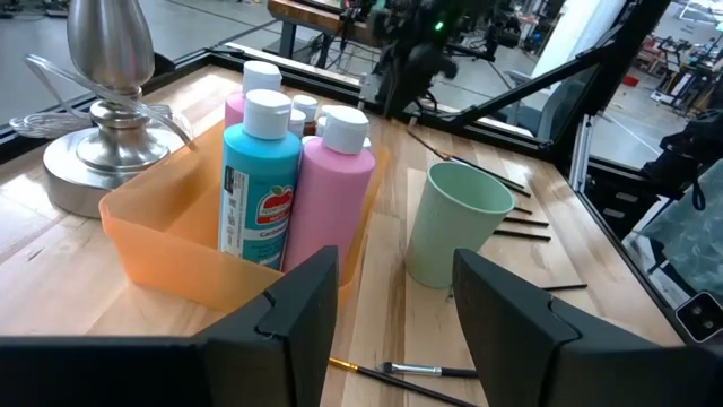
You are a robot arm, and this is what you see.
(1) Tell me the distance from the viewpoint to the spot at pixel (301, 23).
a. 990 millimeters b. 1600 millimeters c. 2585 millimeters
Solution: b.
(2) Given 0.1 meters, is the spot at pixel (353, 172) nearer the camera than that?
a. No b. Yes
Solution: a.
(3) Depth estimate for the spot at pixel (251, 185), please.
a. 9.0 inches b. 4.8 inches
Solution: a.
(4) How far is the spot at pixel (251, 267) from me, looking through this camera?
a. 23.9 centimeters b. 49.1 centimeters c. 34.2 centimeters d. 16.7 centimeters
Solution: a.
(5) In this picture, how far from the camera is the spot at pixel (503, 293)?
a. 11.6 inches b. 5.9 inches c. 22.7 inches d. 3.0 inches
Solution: d.
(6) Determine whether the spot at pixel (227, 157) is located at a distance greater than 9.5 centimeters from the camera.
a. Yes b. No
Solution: a.
